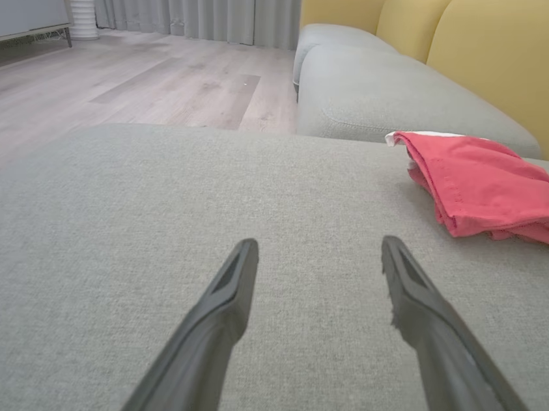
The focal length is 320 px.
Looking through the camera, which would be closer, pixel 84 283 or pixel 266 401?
pixel 266 401

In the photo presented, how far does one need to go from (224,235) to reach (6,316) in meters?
0.146

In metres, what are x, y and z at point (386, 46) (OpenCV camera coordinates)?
(0.650, -0.929, 1.808)

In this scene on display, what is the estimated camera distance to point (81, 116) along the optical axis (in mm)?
1503

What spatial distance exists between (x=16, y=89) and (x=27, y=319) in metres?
2.037

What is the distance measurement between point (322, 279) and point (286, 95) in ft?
6.398

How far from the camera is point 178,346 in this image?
6.9 cm

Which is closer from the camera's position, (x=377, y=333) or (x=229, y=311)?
(x=229, y=311)

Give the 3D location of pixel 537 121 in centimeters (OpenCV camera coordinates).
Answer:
(69.2, -22.7, 75.3)

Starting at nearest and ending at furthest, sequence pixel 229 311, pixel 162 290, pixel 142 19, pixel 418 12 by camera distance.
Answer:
pixel 229 311 → pixel 162 290 → pixel 418 12 → pixel 142 19

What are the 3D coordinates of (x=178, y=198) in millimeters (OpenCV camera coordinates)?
(-89, -7, 315)

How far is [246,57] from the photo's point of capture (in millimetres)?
2968

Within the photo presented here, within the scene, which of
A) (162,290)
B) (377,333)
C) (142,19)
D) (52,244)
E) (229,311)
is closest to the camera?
(229,311)

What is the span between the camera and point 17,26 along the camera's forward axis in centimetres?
218.4

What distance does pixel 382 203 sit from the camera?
31.4 cm

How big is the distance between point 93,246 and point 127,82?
2.000m

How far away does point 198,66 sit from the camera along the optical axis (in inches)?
98.75

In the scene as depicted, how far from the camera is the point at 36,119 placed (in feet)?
4.771

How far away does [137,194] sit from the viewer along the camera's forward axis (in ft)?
1.053

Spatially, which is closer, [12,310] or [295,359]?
[295,359]

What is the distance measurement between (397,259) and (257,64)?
294.7 cm

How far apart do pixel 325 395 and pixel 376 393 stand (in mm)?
29

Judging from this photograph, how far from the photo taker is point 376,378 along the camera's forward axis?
7.02 inches
